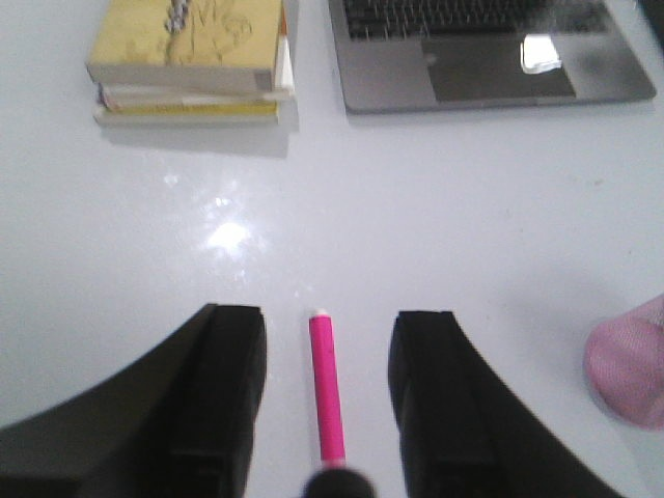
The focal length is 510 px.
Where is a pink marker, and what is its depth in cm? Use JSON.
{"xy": [330, 430], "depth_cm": 32.4}
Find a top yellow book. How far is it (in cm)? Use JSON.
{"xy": [211, 46], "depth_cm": 40.7}
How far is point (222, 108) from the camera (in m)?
0.44
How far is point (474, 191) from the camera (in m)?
0.43
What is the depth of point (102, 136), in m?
0.44
